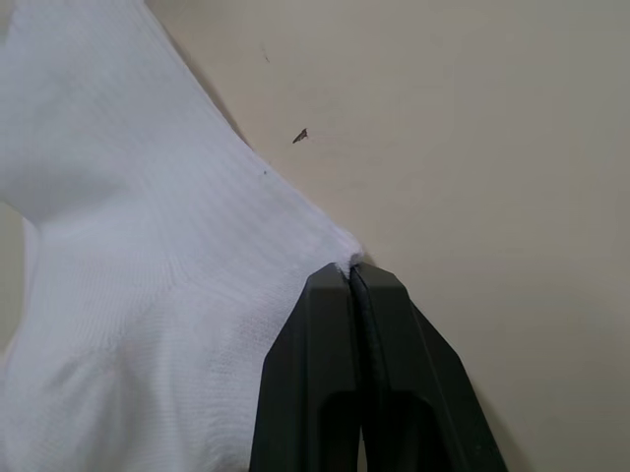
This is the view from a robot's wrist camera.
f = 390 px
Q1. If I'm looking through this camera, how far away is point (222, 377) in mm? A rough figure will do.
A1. 92

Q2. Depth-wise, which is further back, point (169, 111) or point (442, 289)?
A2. point (169, 111)

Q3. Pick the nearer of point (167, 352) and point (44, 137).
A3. point (167, 352)

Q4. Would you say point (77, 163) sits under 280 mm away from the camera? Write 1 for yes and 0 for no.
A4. 1

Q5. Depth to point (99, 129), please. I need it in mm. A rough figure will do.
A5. 130

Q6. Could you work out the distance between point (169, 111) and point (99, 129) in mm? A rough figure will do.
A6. 26

